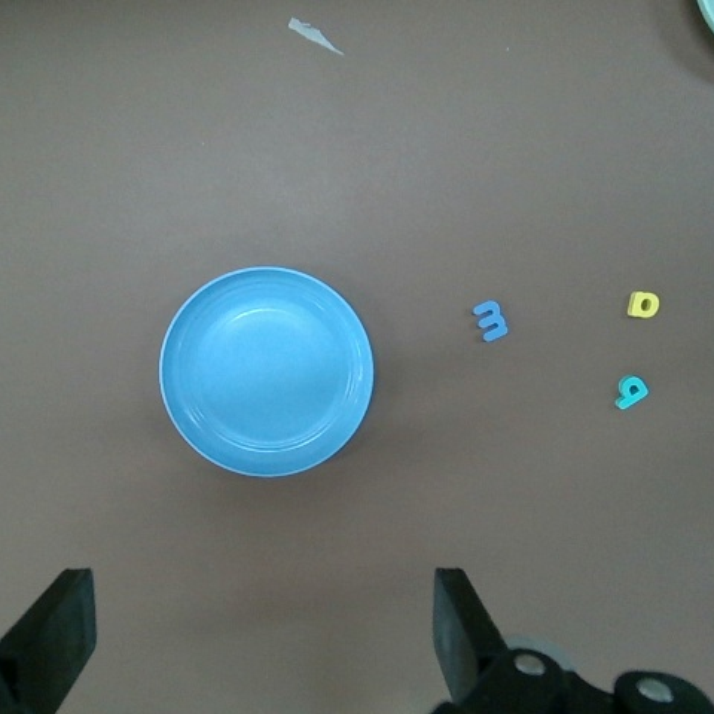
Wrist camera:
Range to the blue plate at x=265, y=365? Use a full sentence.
The range from the camera to the blue plate at x=265, y=365 is 55.0cm.
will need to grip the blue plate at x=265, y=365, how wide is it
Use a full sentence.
In reality, the blue plate at x=265, y=365 is 19.7cm wide.
